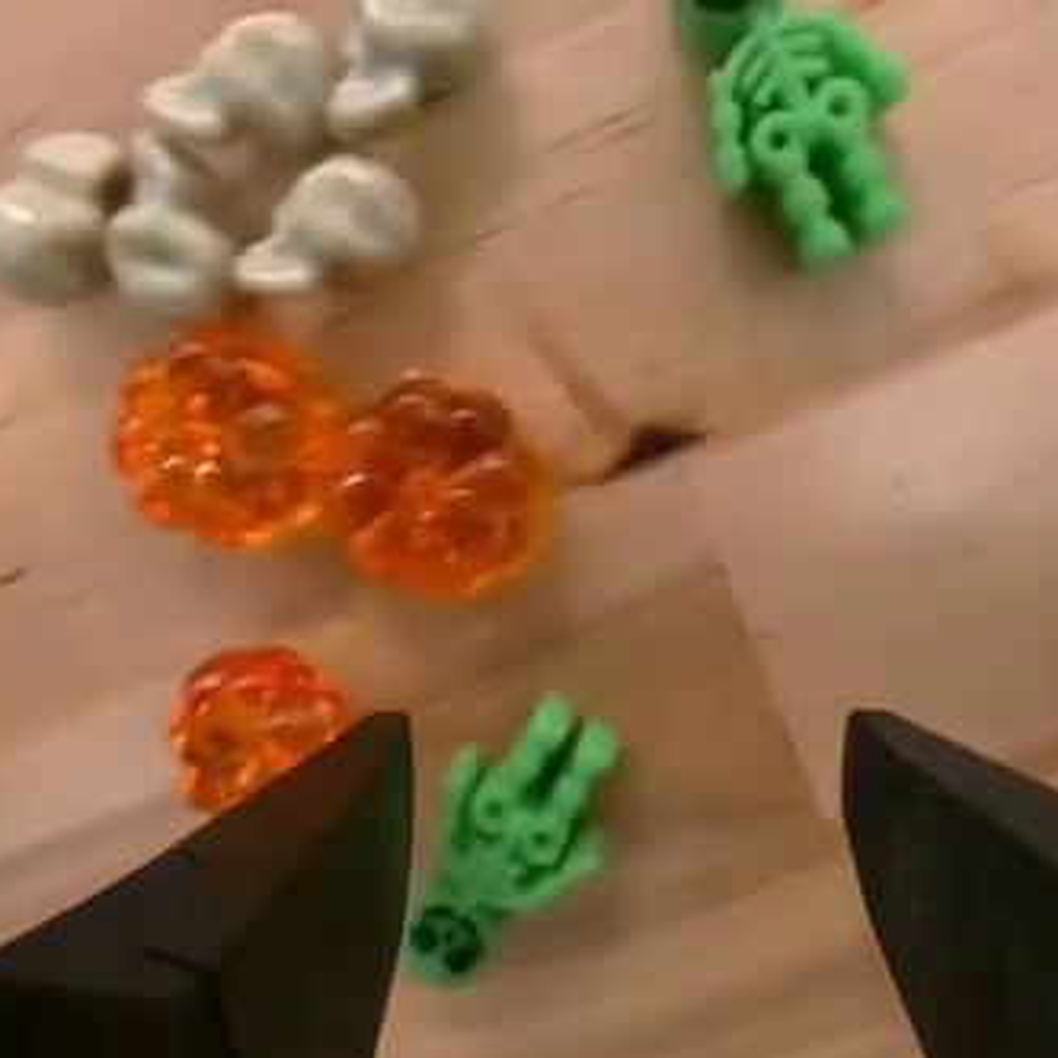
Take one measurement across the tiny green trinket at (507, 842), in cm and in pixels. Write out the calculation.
Real size ≈ 1.8 cm
Edges: (444, 826), (599, 866)
Size in the image = √((599 − 444)² + (866 − 826)²) = 160 px
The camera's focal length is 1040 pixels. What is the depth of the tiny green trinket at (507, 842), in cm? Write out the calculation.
Distance from the camera = focal length × real size / size in the image = 1040 × 1.8 / 160 = 11.7 cm
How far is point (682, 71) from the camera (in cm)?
10.1
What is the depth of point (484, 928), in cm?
11.7
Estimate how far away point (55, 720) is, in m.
0.124
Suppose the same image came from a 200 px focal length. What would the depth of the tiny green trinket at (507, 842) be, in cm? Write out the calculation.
Distance from the camera = focal length × real size / size in the image = 200 × 1.8 / 160 = 2.2 cm
